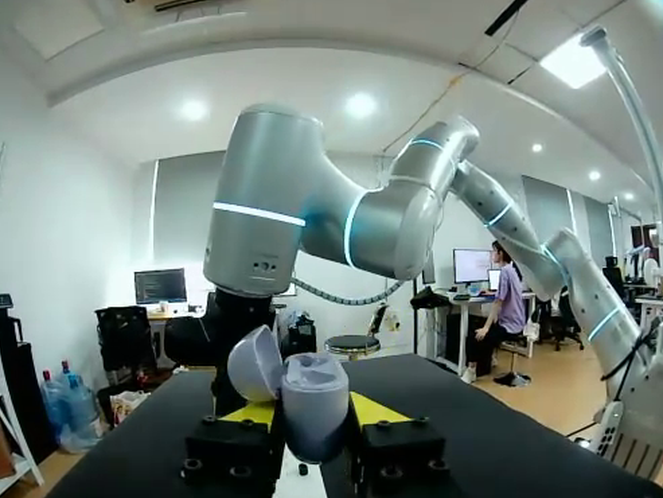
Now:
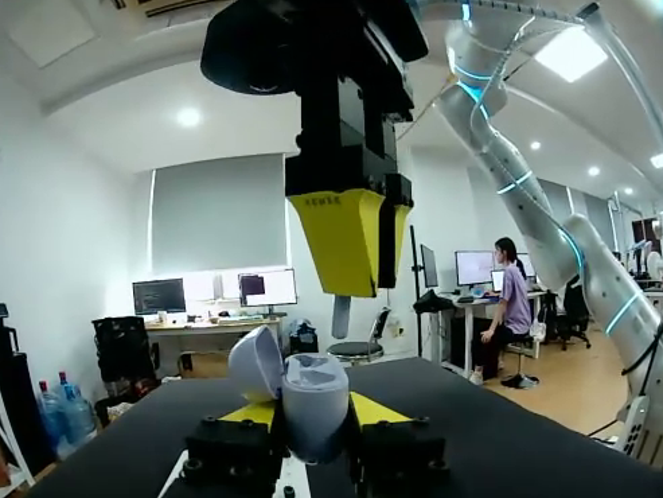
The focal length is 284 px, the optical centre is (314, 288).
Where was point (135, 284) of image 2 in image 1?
[136, 274]
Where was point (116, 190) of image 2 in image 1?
[119, 180]
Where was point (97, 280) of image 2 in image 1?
[100, 270]
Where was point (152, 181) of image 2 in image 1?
[155, 171]
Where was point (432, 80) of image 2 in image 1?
[435, 81]
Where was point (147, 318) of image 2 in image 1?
[149, 307]
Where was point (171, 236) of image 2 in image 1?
[173, 226]
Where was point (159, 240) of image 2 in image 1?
[161, 230]
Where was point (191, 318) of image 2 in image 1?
[192, 308]
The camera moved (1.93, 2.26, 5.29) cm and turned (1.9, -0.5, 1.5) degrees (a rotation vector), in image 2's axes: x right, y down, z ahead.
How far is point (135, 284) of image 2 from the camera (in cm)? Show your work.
In image 1: (136, 274)
Lens distortion: too large to triangulate
Estimated depth: about 249.1 cm
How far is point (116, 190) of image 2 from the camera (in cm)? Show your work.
In image 1: (119, 180)
Lens distortion: too large to triangulate
Estimated depth: about 245.0 cm
